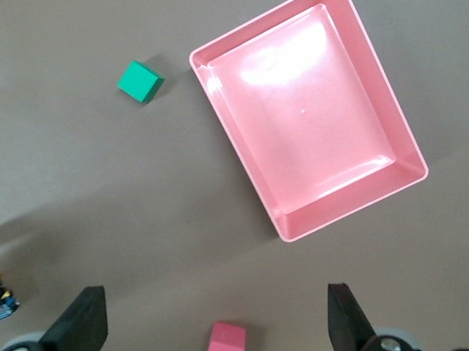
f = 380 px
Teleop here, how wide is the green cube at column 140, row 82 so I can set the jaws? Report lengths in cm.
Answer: Approx. 5.6 cm.
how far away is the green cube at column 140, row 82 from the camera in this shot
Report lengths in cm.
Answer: Approx. 60.1 cm.
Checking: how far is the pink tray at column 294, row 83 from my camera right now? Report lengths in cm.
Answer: Approx. 63.5 cm.
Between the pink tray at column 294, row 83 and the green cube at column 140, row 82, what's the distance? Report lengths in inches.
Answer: Approx. 9.9 in.
